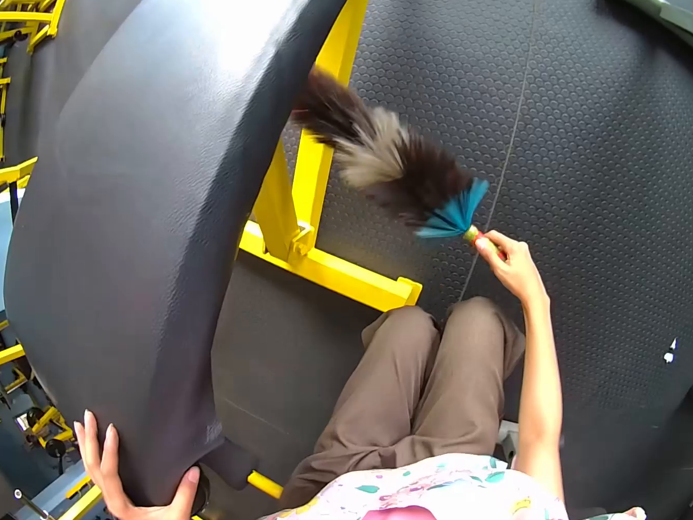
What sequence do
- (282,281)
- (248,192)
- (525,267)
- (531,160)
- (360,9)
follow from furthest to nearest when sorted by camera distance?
(282,281)
(531,160)
(360,9)
(525,267)
(248,192)

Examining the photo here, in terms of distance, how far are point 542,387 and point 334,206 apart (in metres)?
0.63

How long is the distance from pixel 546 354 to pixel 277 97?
416mm

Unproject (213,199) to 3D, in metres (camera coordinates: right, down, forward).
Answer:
(-0.081, -0.036, 0.180)

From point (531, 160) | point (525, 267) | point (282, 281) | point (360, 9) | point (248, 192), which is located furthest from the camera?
point (282, 281)

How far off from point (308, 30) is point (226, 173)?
138 mm

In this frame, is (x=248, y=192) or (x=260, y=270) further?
(x=260, y=270)

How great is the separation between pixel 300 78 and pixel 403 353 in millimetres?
398

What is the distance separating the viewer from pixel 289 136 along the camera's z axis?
772 mm

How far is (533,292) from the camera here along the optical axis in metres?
0.36

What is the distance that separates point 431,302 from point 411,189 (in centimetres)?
47.5

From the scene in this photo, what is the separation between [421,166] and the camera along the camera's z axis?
37.1 cm

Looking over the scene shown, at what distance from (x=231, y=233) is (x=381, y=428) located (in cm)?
40.5

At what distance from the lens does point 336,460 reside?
0.44 m

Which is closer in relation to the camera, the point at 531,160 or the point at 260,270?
the point at 531,160

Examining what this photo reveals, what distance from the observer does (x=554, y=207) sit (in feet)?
1.99

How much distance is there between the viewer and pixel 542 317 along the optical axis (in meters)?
0.36

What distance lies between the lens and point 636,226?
546mm

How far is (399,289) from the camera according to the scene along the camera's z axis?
2.517 ft

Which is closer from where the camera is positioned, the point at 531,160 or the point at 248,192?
the point at 248,192

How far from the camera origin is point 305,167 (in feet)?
2.21

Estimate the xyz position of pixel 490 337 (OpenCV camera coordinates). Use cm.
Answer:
(20.2, 11.0, 40.7)

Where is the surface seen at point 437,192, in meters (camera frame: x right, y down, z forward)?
(0.110, -0.082, 0.370)
